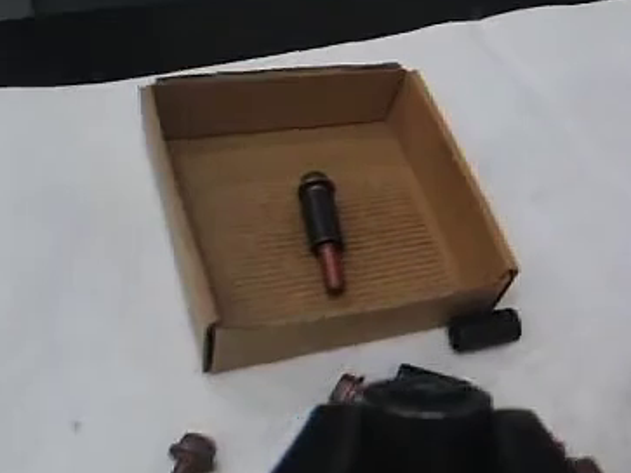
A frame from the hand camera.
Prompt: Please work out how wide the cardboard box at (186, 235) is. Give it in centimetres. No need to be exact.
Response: 16 centimetres

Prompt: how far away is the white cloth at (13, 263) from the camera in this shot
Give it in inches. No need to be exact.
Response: 16 inches

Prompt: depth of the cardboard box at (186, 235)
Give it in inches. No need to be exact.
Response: 15 inches

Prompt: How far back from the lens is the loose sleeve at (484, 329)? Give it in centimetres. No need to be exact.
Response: 43 centimetres

